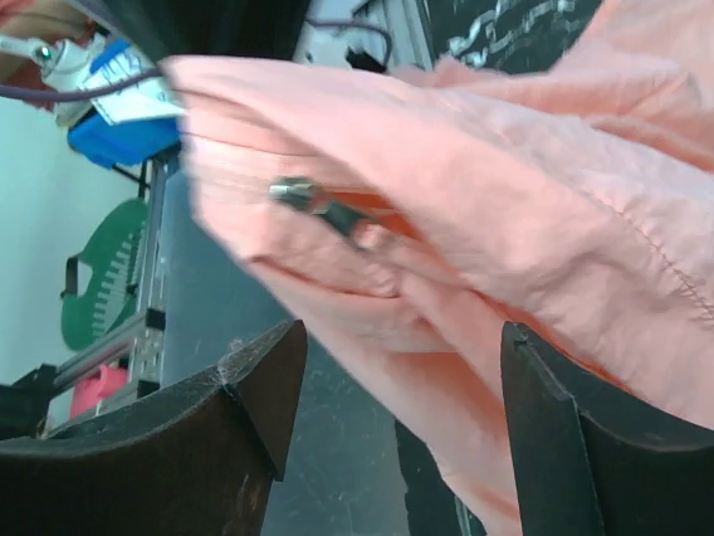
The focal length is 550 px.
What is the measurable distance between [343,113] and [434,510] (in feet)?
1.226

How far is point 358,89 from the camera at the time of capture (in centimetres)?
14.6

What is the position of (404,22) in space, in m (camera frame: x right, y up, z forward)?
(0.062, 0.314, 0.693)

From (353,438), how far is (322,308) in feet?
1.223

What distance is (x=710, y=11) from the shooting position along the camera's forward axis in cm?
37.7

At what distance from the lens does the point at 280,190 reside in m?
0.157

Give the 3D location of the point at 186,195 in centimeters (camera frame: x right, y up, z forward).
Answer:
(-27.1, 11.7, 92.4)

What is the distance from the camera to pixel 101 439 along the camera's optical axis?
76mm

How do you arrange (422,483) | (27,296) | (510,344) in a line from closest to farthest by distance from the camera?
(510,344)
(422,483)
(27,296)

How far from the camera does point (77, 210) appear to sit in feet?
8.242

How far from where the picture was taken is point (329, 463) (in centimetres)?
52.0

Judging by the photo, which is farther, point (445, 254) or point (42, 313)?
point (42, 313)

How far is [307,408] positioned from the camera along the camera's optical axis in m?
0.567

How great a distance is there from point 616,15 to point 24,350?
230.2cm

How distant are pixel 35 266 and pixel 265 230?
247.7 centimetres

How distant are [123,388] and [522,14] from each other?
0.700 m

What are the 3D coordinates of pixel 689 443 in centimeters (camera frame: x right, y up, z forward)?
(3.9, -2.1, 5.9)

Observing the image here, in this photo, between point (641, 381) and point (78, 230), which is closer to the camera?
point (641, 381)

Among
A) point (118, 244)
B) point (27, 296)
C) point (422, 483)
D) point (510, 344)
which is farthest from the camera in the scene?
point (27, 296)

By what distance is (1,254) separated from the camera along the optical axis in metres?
2.245

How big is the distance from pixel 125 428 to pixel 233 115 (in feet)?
0.331

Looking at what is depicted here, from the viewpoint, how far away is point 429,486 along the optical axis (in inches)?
17.22

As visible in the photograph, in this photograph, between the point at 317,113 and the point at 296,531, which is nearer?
the point at 317,113
